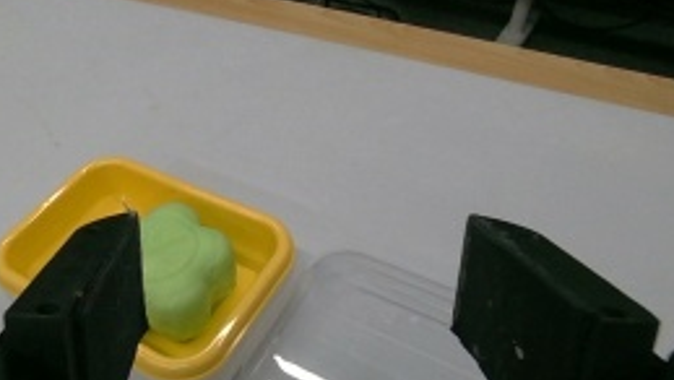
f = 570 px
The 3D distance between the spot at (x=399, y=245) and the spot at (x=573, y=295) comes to 8.9 inches.
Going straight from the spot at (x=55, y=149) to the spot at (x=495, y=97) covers 11.5 inches.
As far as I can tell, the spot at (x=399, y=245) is 11.9 inches from the camera.
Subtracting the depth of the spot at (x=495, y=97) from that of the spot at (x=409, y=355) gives -5.5 inches.
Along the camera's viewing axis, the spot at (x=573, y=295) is 3.1 inches out.
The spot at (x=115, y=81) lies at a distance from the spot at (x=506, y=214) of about 11.1 inches.
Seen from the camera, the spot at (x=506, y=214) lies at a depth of 12.6 inches.
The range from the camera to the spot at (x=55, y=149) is 13.8 inches.
